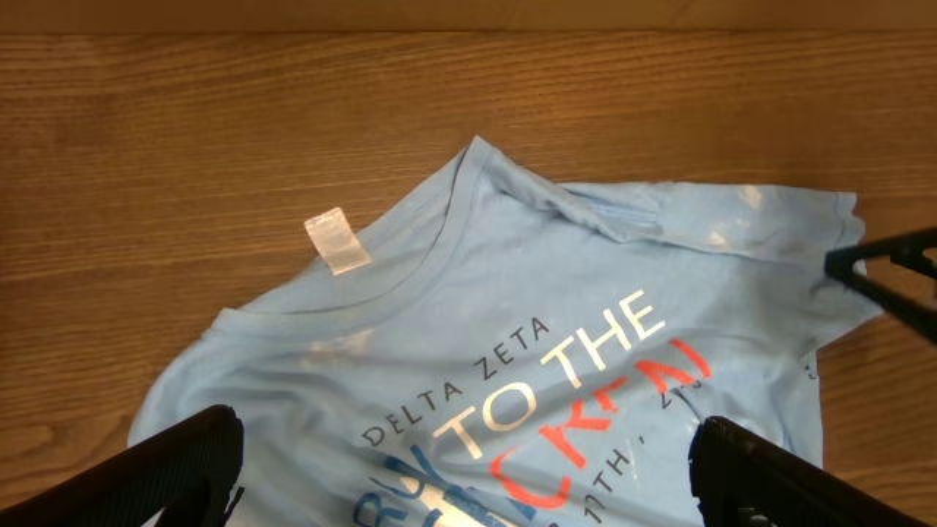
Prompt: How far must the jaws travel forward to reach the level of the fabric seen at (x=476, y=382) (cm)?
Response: Approx. 18.1cm.

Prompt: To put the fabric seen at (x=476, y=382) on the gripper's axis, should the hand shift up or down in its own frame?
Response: For pointing at the fabric seen at (x=476, y=382), the required vertical shift in the gripper's own frame is down.

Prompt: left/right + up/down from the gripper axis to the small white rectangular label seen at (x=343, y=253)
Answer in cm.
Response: To center the small white rectangular label seen at (x=343, y=253) on the tool axis, the gripper moves 8.5cm left and 6.3cm down.

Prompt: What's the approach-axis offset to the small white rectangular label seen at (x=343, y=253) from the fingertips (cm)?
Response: Approximately 22.1cm.

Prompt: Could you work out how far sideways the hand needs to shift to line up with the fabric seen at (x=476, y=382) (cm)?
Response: Something like 0.5cm right.

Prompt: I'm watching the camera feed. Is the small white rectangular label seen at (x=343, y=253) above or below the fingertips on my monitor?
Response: In the camera image, the small white rectangular label seen at (x=343, y=253) is above the fingertips.

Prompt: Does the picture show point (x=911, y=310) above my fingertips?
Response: Yes.

